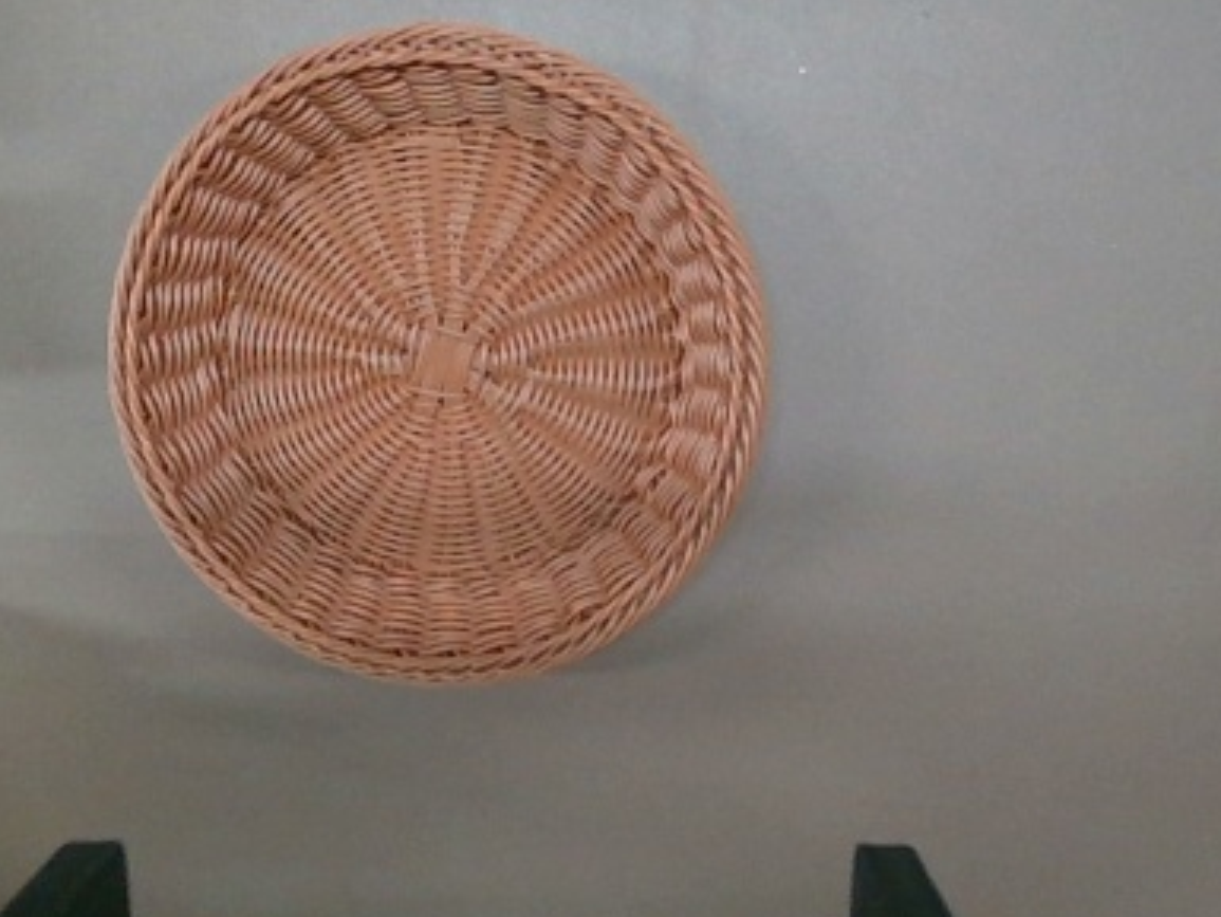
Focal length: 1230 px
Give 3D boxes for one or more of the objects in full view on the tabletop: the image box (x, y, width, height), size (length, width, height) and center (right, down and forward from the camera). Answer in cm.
round wicker basket: [111, 25, 653, 657], [28.3, 28.3, 5.6], [-7.8, -4.5, 57.2] cm

